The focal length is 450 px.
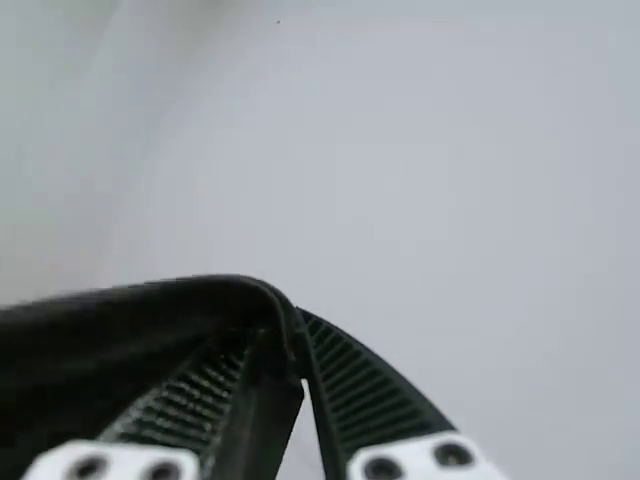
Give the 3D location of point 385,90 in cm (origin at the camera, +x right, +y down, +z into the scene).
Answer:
(9.1, -18.2, 57.9)

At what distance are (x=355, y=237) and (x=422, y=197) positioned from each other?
3.60 inches

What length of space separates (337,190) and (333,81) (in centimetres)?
16.6

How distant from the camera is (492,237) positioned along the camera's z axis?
458 millimetres

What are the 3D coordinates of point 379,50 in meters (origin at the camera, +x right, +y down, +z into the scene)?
(0.087, -0.242, 0.603)

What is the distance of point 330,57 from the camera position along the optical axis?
2.121 feet

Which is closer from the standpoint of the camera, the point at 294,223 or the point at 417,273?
the point at 417,273

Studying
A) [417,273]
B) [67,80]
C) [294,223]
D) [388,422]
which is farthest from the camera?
[67,80]

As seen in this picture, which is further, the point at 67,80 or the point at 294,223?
the point at 67,80

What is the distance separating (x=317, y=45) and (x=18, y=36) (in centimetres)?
59.8

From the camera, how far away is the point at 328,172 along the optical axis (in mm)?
591

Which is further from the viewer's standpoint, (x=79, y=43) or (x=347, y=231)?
(x=79, y=43)

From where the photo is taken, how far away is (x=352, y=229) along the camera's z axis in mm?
547

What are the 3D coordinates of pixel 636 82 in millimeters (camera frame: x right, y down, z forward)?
(305, -142, 428)

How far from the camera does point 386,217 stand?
52.7 centimetres

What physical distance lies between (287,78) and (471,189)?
0.34m

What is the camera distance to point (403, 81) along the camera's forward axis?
0.57 meters

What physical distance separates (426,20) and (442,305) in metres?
0.36

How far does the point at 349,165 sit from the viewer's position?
577 millimetres

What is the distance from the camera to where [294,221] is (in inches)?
23.55

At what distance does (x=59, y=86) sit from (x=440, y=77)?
0.79 metres

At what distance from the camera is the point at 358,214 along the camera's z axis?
1.800 feet

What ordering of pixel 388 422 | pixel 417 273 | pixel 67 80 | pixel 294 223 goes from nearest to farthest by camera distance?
pixel 388 422
pixel 417 273
pixel 294 223
pixel 67 80
